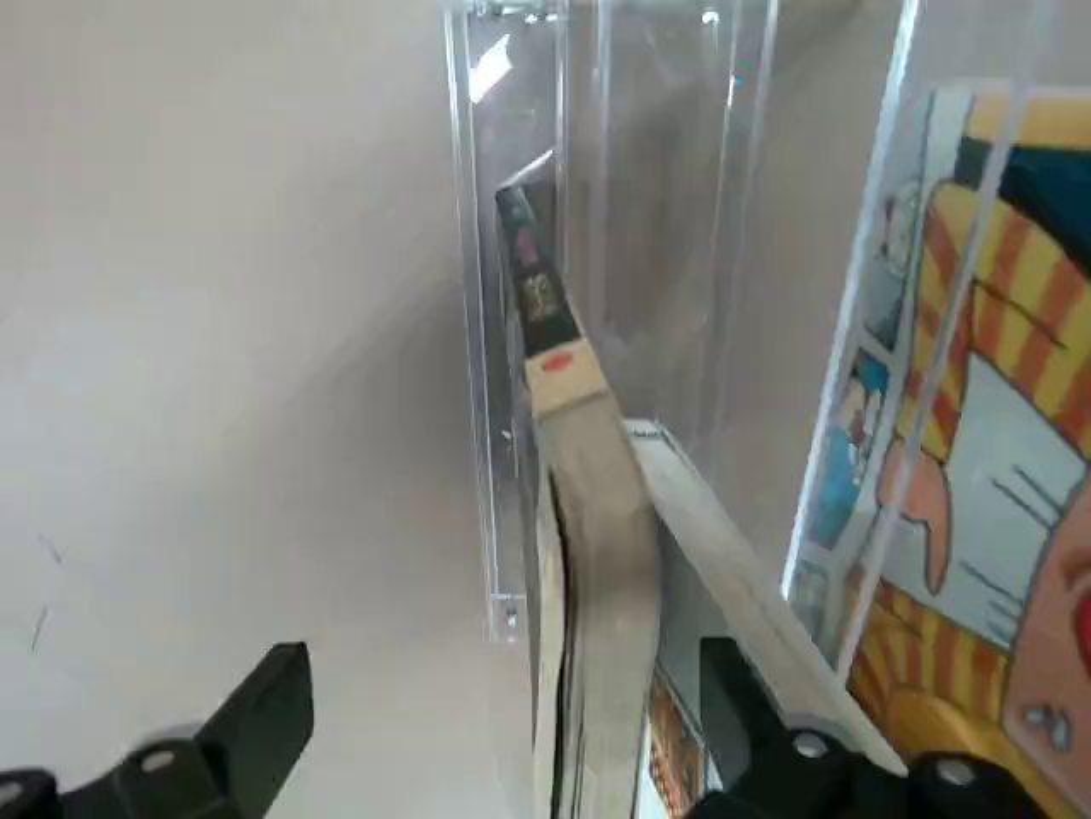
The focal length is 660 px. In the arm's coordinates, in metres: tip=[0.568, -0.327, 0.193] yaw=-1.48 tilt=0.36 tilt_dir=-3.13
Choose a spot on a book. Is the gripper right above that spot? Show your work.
Book: pixel (580, 493)
Where the gripper would land: (542, 351)
Gap right in the picture ≈ 0.015 m
Gap up in the picture ≈ 0.059 m, after correcting for the viewing angle (in raw pixels, the point is below the landing spot)
Picture right, in the arm's axes = (cos(yaw), sin(yaw)) = (cos(-1.48), sin(-1.48)) = (0.091, -0.996)
Picture up, in the arm's axes = (-sin(yaw), cos(yaw)) = (0.996, 0.091)
Move = gap right × picture right + gap up × picture up = 0.015 × (0.091, -0.996) + 0.059 × (0.996, 0.091) = (0.060, -0.010) m
Goal = tip + move = (0.568, -0.327) + (0.060, -0.010) = (0.628, -0.337) m
Length of the move = √(0.060² + (-0.010)²) = 0.061 m
Lined up (within 0.02 m)? 0.061 ≥ 0.02, so no
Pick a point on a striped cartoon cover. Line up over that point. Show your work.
Striped cartoon cover: pixel (989, 429)
Where the gripper would land: (542, 351)
Gap right in the picture ≈ 0.082 m
Gap up in the picture ≈ 0.069 m, after correcting for the viewing angle (in raw pixels, the point is below the landing spot)
Picture right, in the arm's axes = (cos(yaw), sin(yaw)) = (cos(-1.48), sin(-1.48)) = (0.091, -0.996)
Picture up, in the arm's axes = (-sin(yaw), cos(yaw)) = (0.996, 0.091)
Move = gap right × picture right + gap up × picture up = 0.082 × (0.091, -0.996) + 0.069 × (0.996, 0.091) = (0.076, -0.075) m
Goal = tip + move = (0.568, -0.327) + (0.076, -0.075) = (0.644, -0.402) m
Length of the move = √(0.076² + (-0.075)²) = 0.107 m
Lined up to begin with (within 0.02 m)? 0.107 ≥ 0.02, so no
